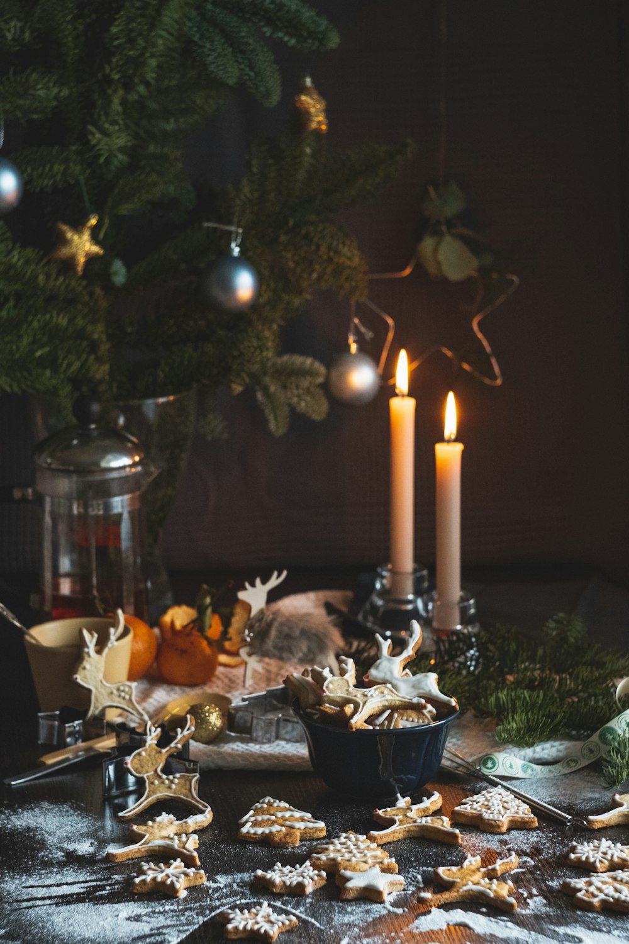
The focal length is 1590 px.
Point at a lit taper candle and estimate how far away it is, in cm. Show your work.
Position in the image: (402, 481)
Opposite edges: (402, 350), (402, 596)
Size in the image = 596 - 350 = 246 px
Physical size ~ 23.8 cm
Distance = focal length * physical size / size in the image = 1590 * 23.8 / 246 = 153.8 cm
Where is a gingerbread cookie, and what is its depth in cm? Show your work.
Position in the image: (366, 702)
Opposite edges: (322, 698), (433, 708)
Size in the image = sqrt((433 - 322)**2 + (708 - 698)**2) = 111 px
Physical size ~ 8.3 cm
Distance = focal length * physical size / size in the image = 1590 * 8.3 / 111 = 118.9 cm
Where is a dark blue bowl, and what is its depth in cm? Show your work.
Position in the image: (375, 756)
Opposite edges: (311, 756), (441, 756)
Size in the image = 441 - 311 = 130 px
Physical size ~ 9.8 cm
Distance = focal length * physical size / size in the image = 1590 * 9.8 / 130 = 119.9 cm
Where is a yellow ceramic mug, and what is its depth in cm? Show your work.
Position in the image: (68, 658)
Opposite edges: (33, 681), (129, 628)
Size in the image = sqrt((129 - 33)**2 + (681 - 628)**2) = 110 px
Physical size ~ 9.3 cm
Distance = focal length * physical size / size in the image = 1590 * 9.3 / 110 = 134.4 cm
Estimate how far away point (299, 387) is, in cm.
172.6
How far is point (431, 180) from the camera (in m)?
1.824
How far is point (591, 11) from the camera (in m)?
1.799
